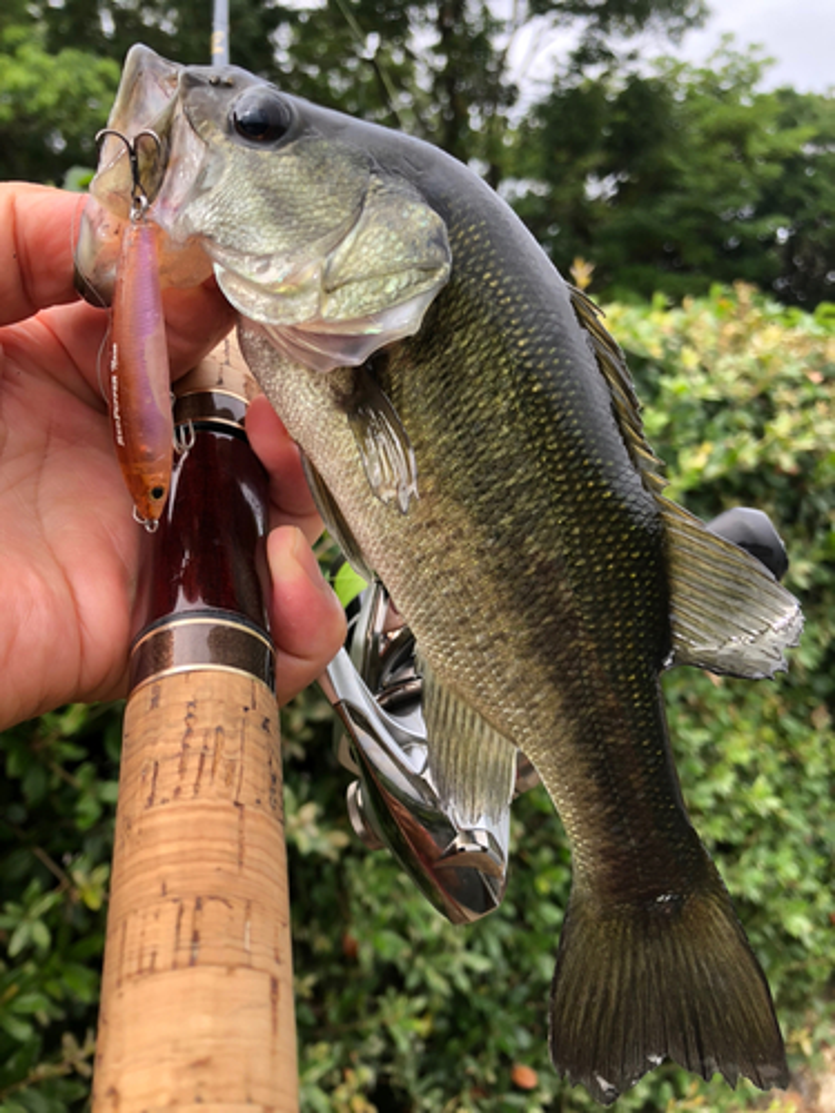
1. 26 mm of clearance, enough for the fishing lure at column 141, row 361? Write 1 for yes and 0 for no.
1
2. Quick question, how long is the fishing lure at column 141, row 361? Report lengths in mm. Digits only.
70
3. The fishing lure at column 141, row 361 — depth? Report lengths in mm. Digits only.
197
